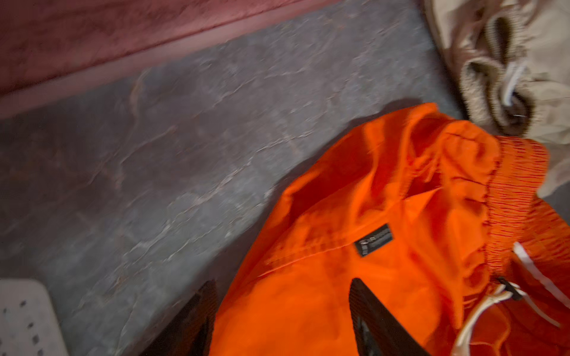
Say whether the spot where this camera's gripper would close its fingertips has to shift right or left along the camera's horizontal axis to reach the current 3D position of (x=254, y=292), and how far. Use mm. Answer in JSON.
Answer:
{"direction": "left", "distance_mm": 22}

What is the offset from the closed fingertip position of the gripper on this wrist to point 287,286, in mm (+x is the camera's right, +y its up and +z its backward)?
(4, -35, -74)

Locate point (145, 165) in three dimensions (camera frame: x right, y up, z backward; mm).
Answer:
(-131, 10, -190)

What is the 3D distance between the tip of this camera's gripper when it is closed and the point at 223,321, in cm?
9.2

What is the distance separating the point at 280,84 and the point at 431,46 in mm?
235

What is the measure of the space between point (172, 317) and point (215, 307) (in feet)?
0.399

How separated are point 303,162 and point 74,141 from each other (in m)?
0.217

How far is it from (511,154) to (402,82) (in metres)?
0.147

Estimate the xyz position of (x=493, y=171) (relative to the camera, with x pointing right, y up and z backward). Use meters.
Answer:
(0.252, 0.006, -0.240)

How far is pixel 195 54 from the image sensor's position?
0.704ft

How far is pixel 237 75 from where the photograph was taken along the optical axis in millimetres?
221

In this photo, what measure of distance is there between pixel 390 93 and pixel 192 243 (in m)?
0.285

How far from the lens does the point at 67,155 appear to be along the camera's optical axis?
0.179m

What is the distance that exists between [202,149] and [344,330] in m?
0.202

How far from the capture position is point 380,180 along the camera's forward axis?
0.202 m

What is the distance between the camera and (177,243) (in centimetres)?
18.7

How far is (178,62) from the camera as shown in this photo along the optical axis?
8.27 inches

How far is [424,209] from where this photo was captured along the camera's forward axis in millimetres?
233

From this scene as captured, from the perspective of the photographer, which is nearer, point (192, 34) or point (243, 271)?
point (243, 271)

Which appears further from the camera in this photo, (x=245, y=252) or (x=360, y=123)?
(x=360, y=123)

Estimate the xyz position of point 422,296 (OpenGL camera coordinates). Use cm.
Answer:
(15.8, -12.7, -22.5)

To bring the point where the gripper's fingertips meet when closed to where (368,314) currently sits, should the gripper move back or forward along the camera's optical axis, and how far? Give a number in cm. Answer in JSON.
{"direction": "back", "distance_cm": 2.0}

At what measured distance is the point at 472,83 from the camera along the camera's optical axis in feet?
0.854

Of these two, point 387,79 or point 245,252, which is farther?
point 387,79

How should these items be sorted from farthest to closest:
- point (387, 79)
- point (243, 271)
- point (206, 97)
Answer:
1. point (387, 79)
2. point (206, 97)
3. point (243, 271)

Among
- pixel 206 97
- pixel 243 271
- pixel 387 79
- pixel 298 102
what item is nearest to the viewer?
pixel 243 271

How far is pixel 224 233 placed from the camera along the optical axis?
196 mm
